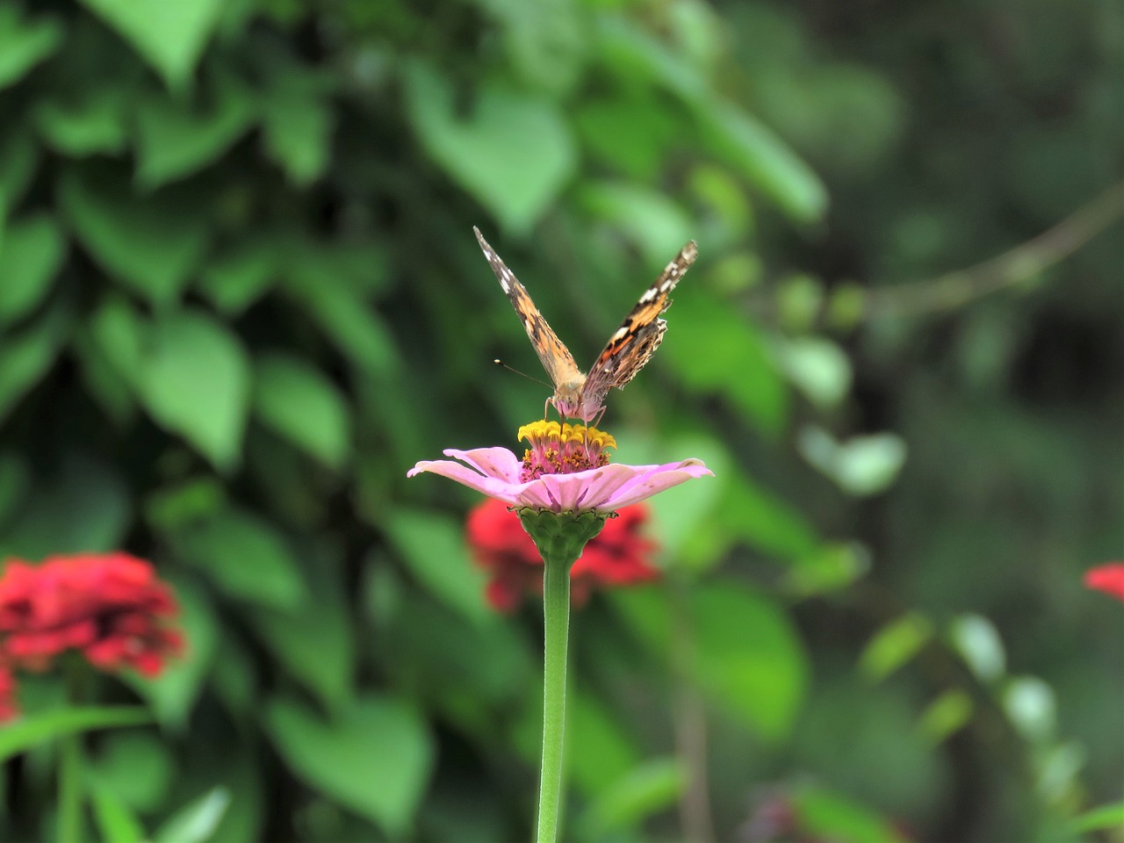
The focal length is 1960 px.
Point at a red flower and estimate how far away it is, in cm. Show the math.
Location: (526, 561)
Opposite edges: (472, 552), (650, 557)
Span in pixels = √((650 - 472)² + (557 - 552)²) = 178 px
True span ≈ 4.3 cm
Distance from the camera = focal length · true span / span in pixels = 1960 · 4.3 / 178 = 47.3 cm
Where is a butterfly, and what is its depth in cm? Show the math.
Location: (614, 353)
Opposite edges: (535, 349), (666, 326)
Span in pixels = √((666 - 535)² + (349 - 326)²) = 133 px
True span ≈ 2.4 cm
Distance from the camera = focal length · true span / span in pixels = 1960 · 2.4 / 133 = 35.4 cm
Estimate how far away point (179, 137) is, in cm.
56.6
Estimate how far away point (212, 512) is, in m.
0.571
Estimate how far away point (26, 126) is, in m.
0.568
